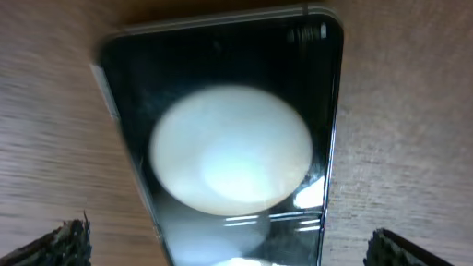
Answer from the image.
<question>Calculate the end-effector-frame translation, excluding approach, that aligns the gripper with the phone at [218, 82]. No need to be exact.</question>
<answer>0cm left / 5cm up</answer>
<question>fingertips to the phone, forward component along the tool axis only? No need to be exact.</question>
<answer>2cm</answer>
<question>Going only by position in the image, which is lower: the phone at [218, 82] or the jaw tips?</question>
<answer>the jaw tips</answer>
